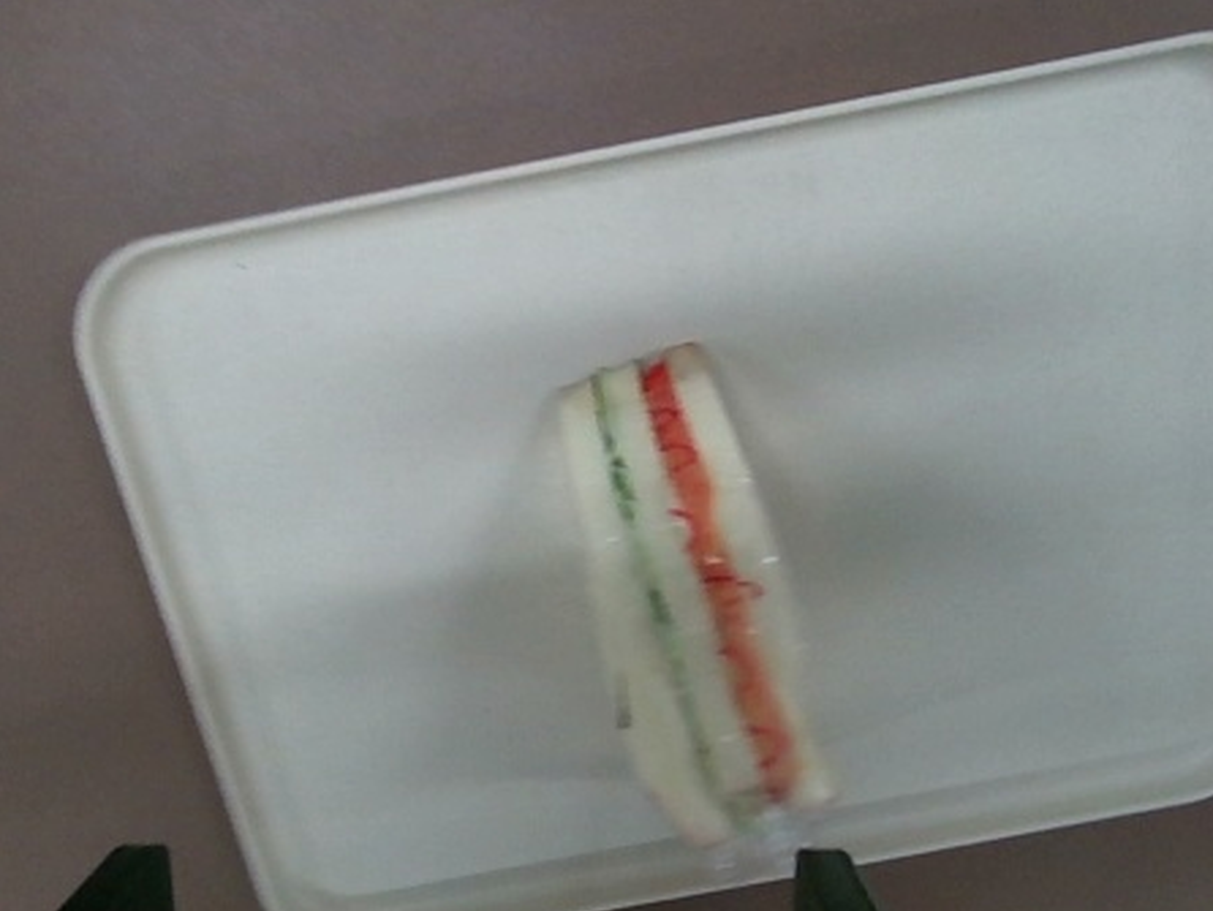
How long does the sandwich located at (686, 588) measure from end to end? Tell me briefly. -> 14.6 cm, roughly.
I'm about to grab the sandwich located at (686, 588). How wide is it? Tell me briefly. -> I'd say 5.5 cm.
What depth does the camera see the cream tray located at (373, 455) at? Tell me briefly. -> That's 34.6 cm.
